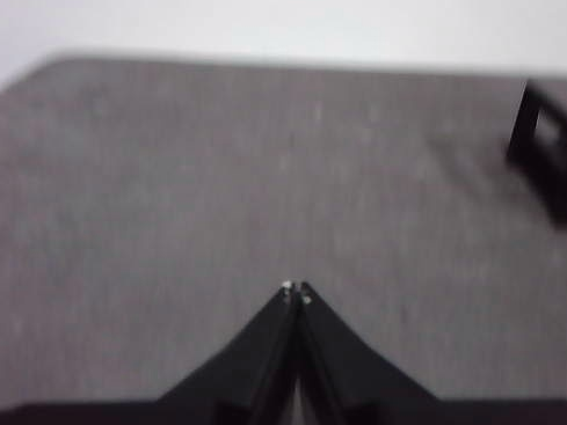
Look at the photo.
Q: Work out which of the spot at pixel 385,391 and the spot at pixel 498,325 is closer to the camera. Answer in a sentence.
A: It looks like the spot at pixel 385,391 is nearer.
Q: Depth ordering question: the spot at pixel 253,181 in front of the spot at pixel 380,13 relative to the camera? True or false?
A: True.
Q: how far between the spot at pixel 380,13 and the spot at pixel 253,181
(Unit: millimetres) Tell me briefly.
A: Straight line: 400 millimeters.
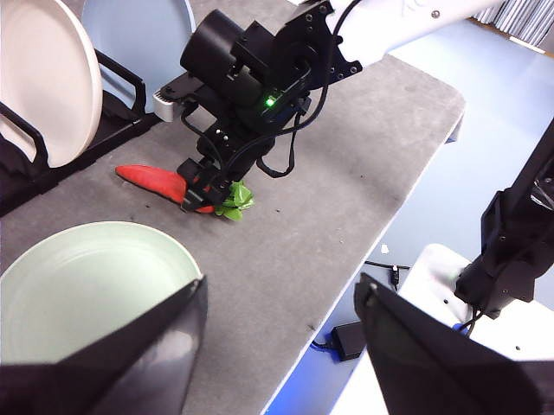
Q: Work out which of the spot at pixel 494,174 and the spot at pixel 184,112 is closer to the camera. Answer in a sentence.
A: It looks like the spot at pixel 184,112 is nearer.
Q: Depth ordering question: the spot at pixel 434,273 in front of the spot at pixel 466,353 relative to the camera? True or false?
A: False.
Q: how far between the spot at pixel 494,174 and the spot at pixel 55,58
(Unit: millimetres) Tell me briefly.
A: Straight line: 1806 millimeters.
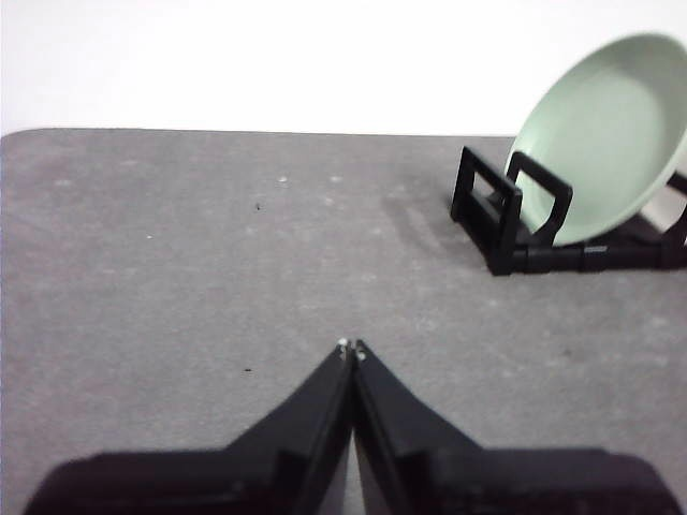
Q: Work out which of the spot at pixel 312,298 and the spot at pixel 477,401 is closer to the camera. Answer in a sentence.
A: It looks like the spot at pixel 477,401 is nearer.
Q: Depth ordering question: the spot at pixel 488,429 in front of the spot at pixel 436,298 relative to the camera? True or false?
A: True.
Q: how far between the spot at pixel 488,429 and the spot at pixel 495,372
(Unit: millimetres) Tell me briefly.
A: Straight line: 50 millimeters.
